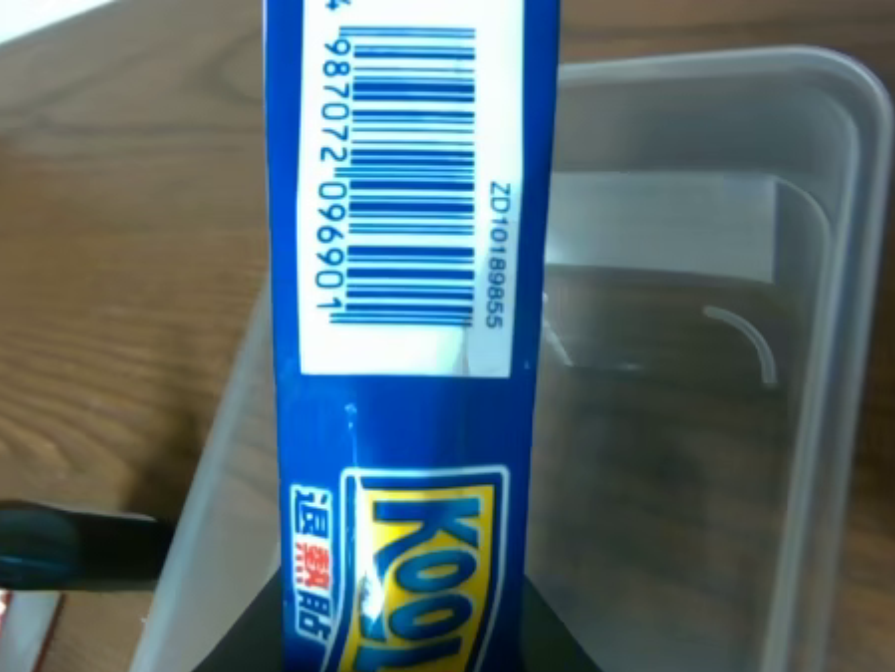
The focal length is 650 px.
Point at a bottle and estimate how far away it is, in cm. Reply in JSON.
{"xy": [2, 545], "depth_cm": 22.8}
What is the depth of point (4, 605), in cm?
29.0
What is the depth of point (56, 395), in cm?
37.3
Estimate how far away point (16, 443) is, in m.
0.378
